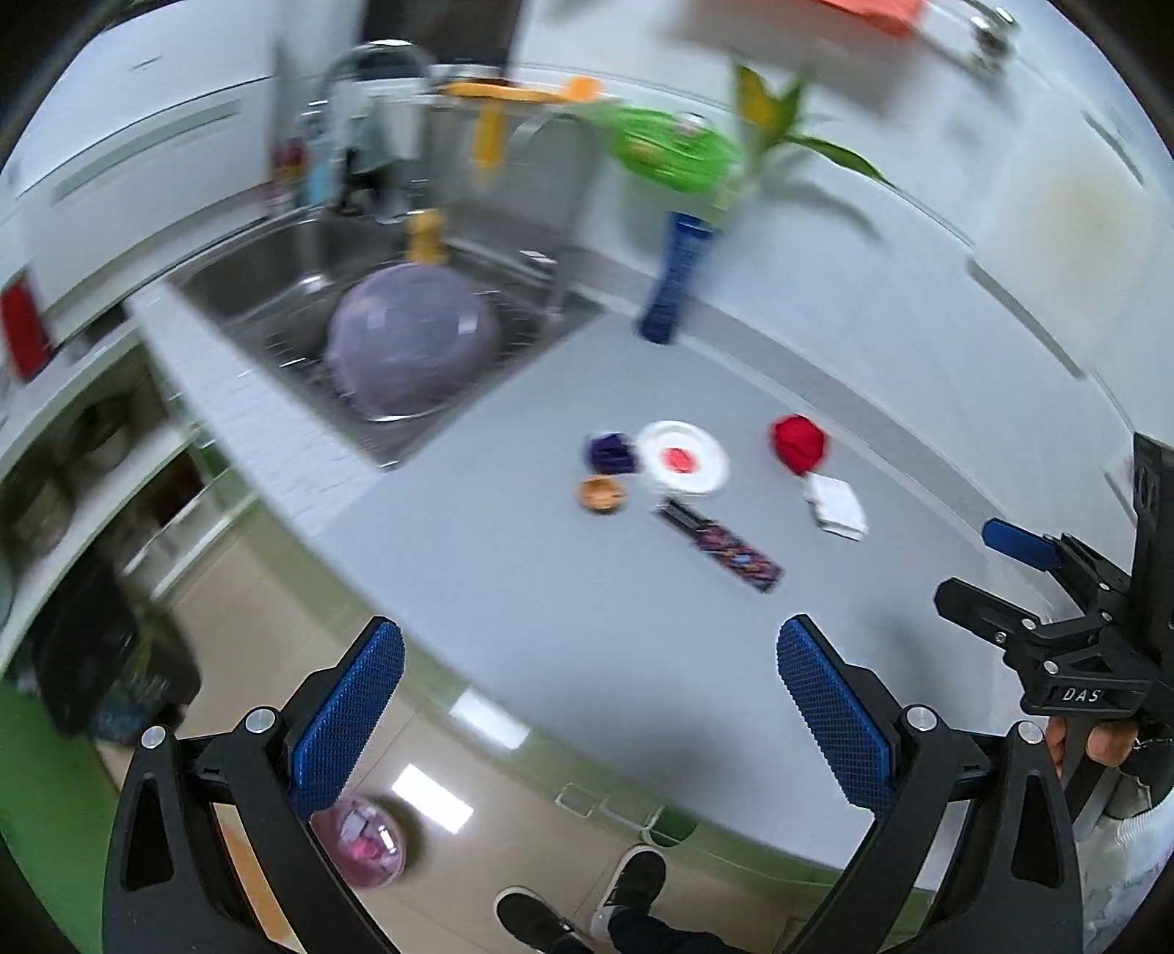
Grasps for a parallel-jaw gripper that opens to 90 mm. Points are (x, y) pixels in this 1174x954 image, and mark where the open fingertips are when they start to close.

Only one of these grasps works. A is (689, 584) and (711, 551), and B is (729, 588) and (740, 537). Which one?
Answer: B

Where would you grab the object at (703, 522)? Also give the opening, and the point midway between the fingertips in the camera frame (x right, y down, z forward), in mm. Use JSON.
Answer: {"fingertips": [[713, 580], [734, 528]], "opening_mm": 64, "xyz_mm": [118, 49, 386]}

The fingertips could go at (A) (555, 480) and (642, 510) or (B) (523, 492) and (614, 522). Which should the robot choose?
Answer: A

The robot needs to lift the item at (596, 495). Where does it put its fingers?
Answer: [[569, 489], [627, 507]]

